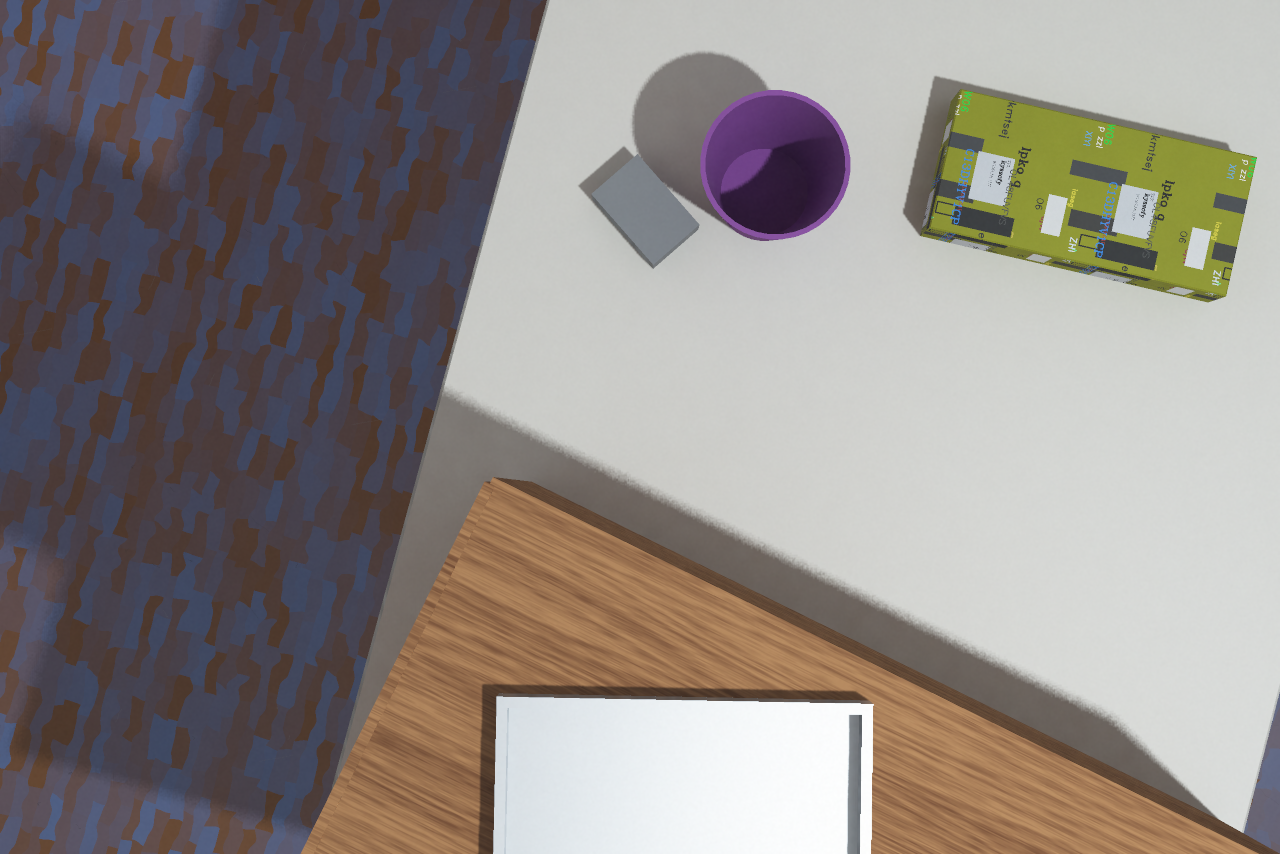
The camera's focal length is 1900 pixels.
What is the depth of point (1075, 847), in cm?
86.6
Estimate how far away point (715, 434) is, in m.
1.18
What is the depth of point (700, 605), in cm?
87.0
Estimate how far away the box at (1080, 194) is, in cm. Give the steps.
True size: about 18.7 cm
Edge pixels: (937, 161), (1240, 231)
Size in the image = sqrt((1240 - 937)^2 + (231 - 161)^2) = 311 px
Depth = focal length * true size / size in the image = 1900 * 18.7 / 311 = 114.2 cm
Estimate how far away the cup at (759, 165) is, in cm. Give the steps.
True size: about 8.6 cm
Edge pixels: (700, 165), (849, 165)
Size in the image = 849 - 700 = 149 px
Depth = focal length * true size / size in the image = 1900 * 8.6 / 149 = 109.7 cm
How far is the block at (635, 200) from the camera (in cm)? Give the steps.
True size: about 5.9 cm
Edge pixels: (613, 175), (677, 247)
Size in the image = sqrt((677 - 613)^2 + (247 - 175)^2) = 96 px
Depth = focal length * true size / size in the image = 1900 * 5.9 / 96 = 116.8 cm
